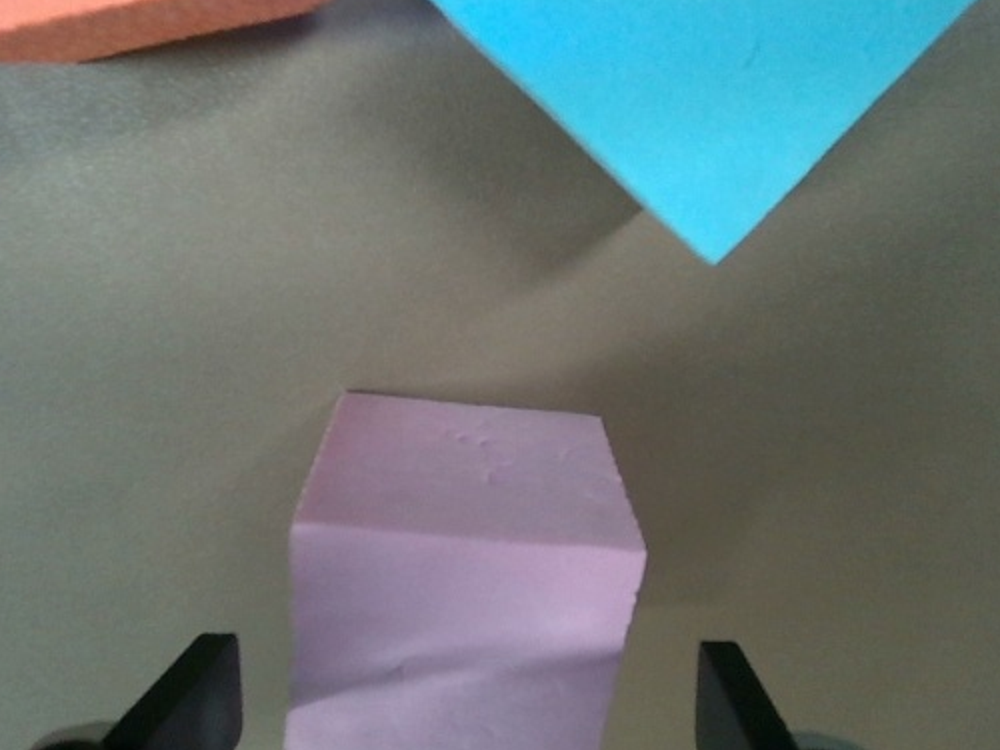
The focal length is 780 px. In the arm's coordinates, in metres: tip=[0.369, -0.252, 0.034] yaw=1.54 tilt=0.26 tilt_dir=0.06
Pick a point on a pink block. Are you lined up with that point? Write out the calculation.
Pink block: pixel (469, 549)
Where the gripper would land: (469, 679)
Gap right in the picture: about 0.002 m
Gap up in the picture: about 0.041 m
Picture right, in the arm's axes = (cos(yaw), sin(yaw)) = (cos(1.54), sin(1.54)) = (0.031, 1.000)
Picture up, in the arm's axes = (-sin(yaw), cos(yaw)) = (-1.000, 0.031)
Move = gap right * picture right + gap up * picture up = 0.002 * (0.031, 1.000) + 0.041 * (-1.000, 0.031) = (-0.041, 0.003) m
Goal = tip + move = (0.369, -0.252) + (-0.041, 0.003) = (0.328, -0.249) m
Length of the move = sqrt((-0.041)^2 + 0.003^2) = 0.041 m
Lined up (within 0.02 m)? 0.041 >= 0.02, so no
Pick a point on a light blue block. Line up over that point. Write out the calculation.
Light blue block: pixel (705, 39)
Where the gripper would land: (469, 679)
Gap right in the picture: about 0.037 m
Gap up in the picture: about 0.122 m
Picture right, in the arm's axes = (cos(yaw), sin(yaw)) = (cos(1.54), sin(1.54)) = (0.031, 1.000)
Picture up, in the arm's axes = (-sin(yaw), cos(yaw)) = (-1.000, 0.031)
Move = gap right * picture right + gap up * picture up = 0.037 * (0.031, 1.000) + 0.122 * (-1.000, 0.031) = (-0.121, 0.041) m
Goal = tip + move = (0.369, -0.252) + (-0.121, 0.041) = (0.248, -0.211) m
Length of the move = sqrt((-0.121)^2 + 0.041^2) = 0.128 m
Already lined up (within 0.02 m)? 0.128 >= 0.02, so no
